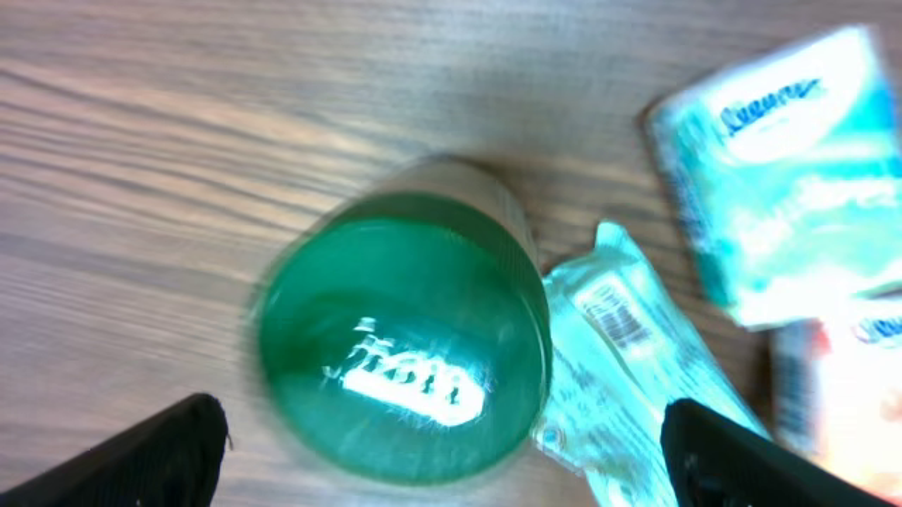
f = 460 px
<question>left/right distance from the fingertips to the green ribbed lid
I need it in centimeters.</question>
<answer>0.8cm left</answer>
